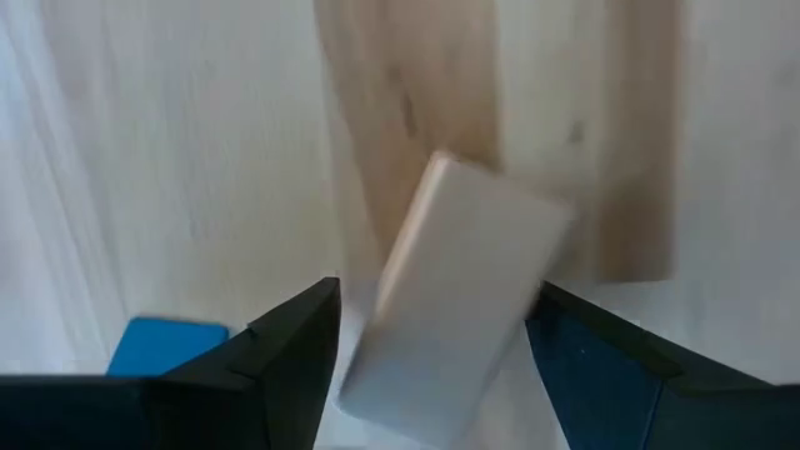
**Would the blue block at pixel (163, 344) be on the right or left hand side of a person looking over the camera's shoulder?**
Left.

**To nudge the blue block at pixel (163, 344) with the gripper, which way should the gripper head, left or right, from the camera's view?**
Left.

